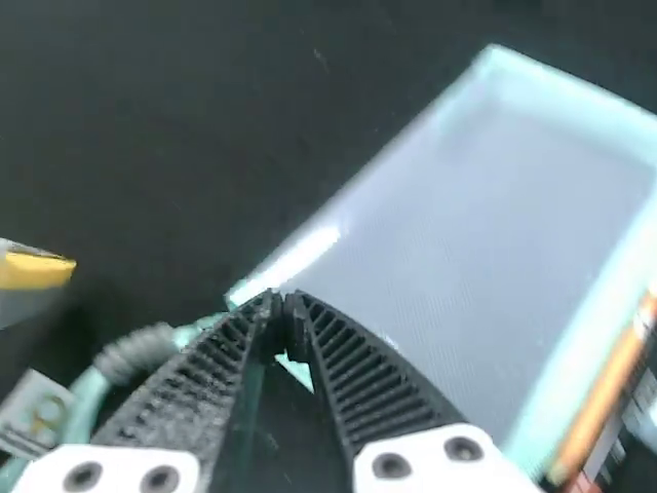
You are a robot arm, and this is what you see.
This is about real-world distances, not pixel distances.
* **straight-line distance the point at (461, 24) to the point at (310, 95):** 12.2 cm.
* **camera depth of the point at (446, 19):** 33.2 cm.
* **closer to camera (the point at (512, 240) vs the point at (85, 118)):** The point at (512, 240).
